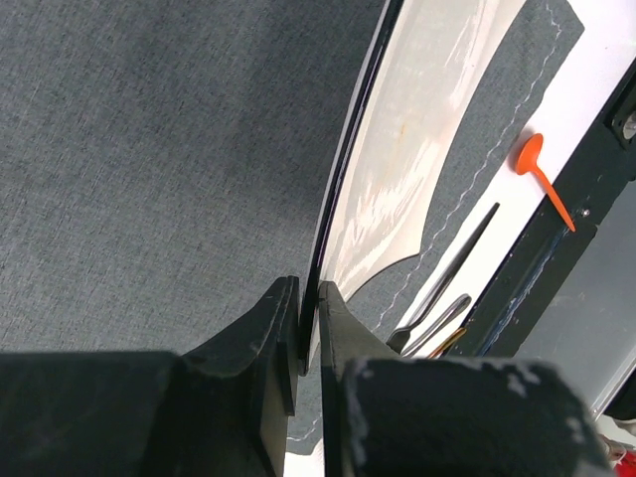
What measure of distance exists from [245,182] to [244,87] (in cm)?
6.0

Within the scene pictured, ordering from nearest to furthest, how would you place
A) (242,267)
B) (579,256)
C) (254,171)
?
(254,171) → (242,267) → (579,256)

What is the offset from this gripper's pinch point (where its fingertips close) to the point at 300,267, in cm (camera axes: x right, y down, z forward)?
(-1.3, 0.4, 16.1)

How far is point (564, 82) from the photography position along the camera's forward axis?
366 millimetres

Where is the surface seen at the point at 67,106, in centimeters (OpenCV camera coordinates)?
(-13.4, -7.1, 20.1)

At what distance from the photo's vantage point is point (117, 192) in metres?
0.228

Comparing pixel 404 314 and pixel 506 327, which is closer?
pixel 404 314

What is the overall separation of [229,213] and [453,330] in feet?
0.977

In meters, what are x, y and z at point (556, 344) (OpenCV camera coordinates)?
(0.344, 0.150, 0.567)

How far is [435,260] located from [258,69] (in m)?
0.238

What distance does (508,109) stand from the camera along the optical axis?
1.131 ft

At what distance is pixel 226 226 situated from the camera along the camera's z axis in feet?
0.881

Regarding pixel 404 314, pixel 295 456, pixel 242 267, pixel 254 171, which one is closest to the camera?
pixel 295 456

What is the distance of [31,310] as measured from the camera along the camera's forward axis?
23.1cm

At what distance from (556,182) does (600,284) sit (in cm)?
24.2

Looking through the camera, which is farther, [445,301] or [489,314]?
[489,314]

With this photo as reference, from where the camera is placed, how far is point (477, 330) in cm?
46.0

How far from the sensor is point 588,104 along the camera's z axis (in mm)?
395

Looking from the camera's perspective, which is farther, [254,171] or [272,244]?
[272,244]

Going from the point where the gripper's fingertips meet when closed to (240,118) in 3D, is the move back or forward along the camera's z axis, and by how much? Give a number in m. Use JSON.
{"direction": "forward", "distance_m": 0.096}

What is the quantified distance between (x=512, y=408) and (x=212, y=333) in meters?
0.288

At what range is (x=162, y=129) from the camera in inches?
8.94

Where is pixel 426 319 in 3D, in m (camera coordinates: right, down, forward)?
(0.109, 0.080, 0.406)

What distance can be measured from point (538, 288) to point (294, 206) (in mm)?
359

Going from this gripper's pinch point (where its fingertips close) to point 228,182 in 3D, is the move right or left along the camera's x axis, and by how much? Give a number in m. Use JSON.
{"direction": "left", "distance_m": 0.058}

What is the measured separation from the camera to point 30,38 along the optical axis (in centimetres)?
18.5

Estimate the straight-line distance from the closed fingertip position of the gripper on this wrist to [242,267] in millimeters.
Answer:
147
